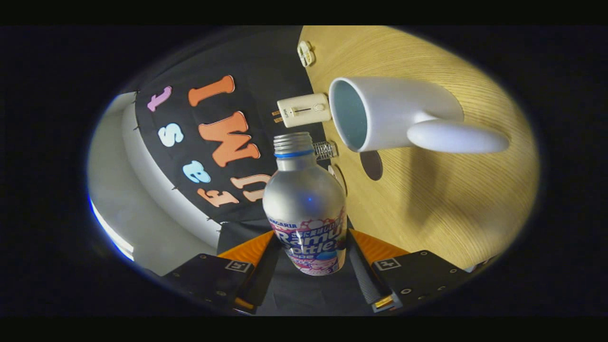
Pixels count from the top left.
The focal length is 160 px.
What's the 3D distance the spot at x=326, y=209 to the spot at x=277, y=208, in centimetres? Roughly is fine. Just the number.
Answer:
3
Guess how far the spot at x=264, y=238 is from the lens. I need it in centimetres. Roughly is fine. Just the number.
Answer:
12
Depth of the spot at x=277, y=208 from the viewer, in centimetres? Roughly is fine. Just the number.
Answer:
10
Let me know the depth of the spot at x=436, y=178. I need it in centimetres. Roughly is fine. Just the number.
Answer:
14
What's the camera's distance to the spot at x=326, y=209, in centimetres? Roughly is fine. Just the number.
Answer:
10
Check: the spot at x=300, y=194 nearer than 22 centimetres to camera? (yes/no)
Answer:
yes
